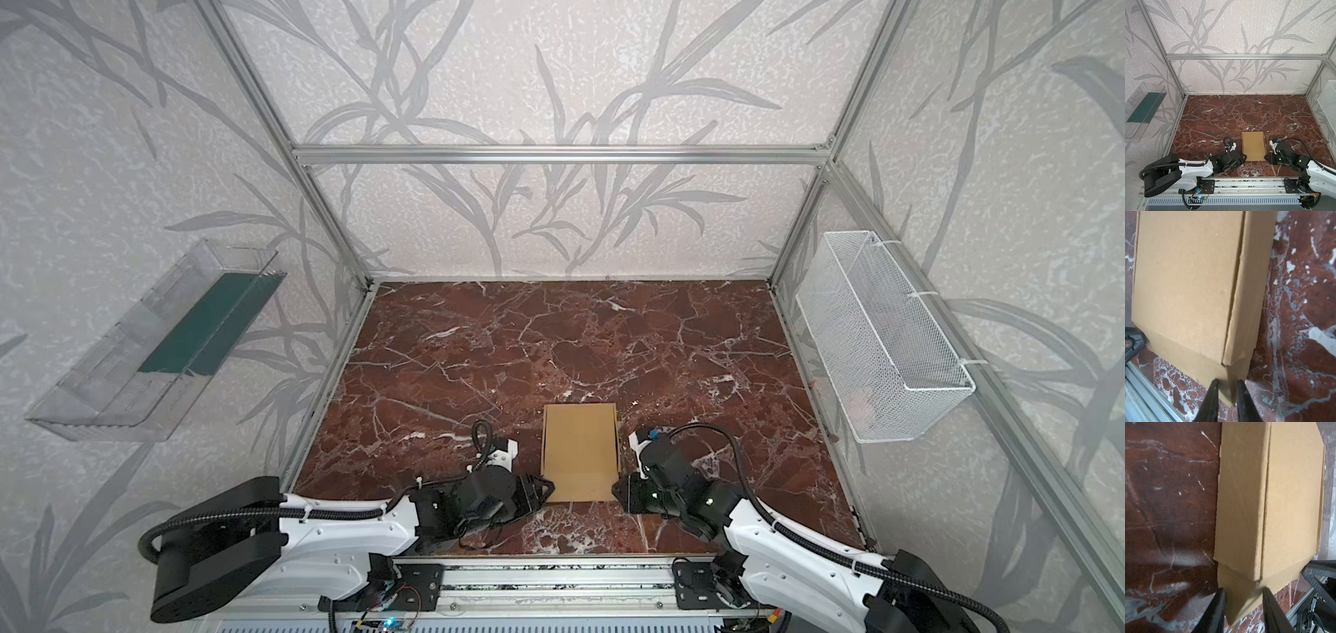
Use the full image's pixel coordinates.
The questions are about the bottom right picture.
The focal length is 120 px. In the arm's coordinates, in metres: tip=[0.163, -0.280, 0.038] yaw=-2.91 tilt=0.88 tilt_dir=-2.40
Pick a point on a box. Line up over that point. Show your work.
Box: pixel (1291, 495)
Spot straight below the gripper: (1243, 595)
Gap right in the image ≈ 0.044 m
Gap up in the image ≈ 0.077 m
Image right, in the arm's axes = (cos(yaw), sin(yaw)) = (cos(-2.91), sin(-2.91)) = (-0.973, -0.230)
Image up, in the arm's axes = (-sin(yaw), cos(yaw)) = (0.230, -0.973)
Move = gap right × image right + gap up × image up = 0.044 × (-0.973, -0.230) + 0.077 × (0.230, -0.973) = (-0.025, -0.085) m
Target = tip + move = (0.163, -0.280) + (-0.025, -0.085) = (0.138, -0.365) m
Length of the move = √((-0.025)² + (-0.085)²) = 0.089 m
Lined up before the move (within 0.02 m)? 0.089 ≥ 0.02, so no
